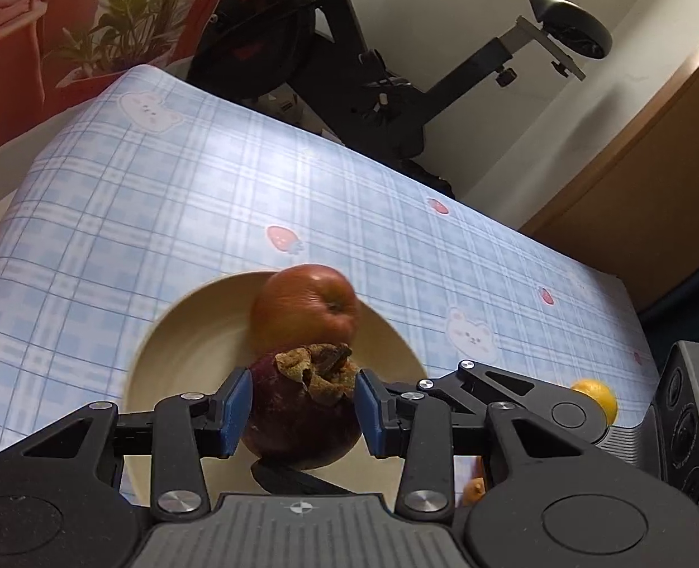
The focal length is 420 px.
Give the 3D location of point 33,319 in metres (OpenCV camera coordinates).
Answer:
(-0.171, 0.020, 0.179)

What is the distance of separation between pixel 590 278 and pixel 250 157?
0.565m

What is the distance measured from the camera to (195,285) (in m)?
0.247

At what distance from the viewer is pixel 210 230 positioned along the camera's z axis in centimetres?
27.6

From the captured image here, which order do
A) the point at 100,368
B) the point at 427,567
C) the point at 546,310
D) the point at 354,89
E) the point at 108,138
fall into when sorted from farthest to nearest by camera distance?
the point at 354,89, the point at 546,310, the point at 108,138, the point at 100,368, the point at 427,567

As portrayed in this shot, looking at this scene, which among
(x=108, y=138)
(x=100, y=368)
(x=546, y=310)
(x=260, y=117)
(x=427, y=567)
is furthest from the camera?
(x=546, y=310)

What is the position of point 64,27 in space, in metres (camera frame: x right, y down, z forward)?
(-0.446, -0.418, 0.456)

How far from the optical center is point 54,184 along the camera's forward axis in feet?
0.744

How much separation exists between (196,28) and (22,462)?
1027 mm

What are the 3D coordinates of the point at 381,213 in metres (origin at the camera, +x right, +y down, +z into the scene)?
(0.031, -0.066, 0.389)

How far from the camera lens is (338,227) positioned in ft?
1.135

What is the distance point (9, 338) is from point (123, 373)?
0.070 meters

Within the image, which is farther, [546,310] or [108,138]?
[546,310]

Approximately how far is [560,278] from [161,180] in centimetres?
50.9

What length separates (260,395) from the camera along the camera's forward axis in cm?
14.5

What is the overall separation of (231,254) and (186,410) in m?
0.197

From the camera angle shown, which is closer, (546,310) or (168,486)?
(168,486)

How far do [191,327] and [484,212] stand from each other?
1.018 meters

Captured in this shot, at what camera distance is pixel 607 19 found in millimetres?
827

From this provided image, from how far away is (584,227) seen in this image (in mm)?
674

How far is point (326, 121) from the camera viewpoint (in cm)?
106.2

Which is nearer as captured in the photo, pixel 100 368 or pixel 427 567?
pixel 427 567

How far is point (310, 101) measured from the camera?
3.388ft
